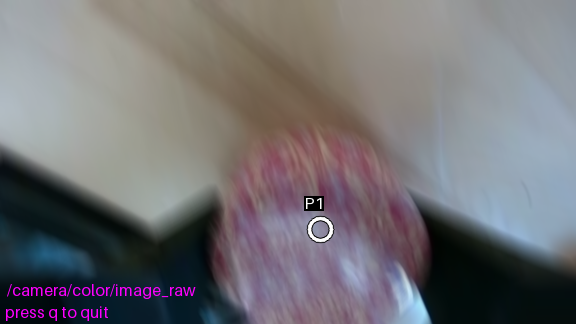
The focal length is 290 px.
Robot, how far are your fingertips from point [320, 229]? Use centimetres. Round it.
~3 cm
